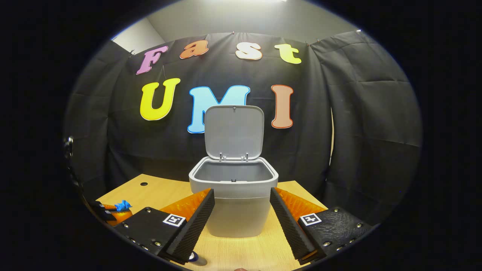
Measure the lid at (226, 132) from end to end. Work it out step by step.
Physical size: about 19.5 cm
Edges: (204, 132), (263, 132)
Size in the image = 263 - 204 = 59 px
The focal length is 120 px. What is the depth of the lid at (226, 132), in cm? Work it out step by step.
Depth = focal length * physical size / size in the image = 120 * 19.5 / 59 = 39.7 cm
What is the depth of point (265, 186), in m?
0.23
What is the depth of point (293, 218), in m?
0.07
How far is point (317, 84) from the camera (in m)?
0.65
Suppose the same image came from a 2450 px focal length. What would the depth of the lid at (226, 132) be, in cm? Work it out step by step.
Depth = focal length * physical size / size in the image = 2450 * 19.5 / 59 = 809.7 cm
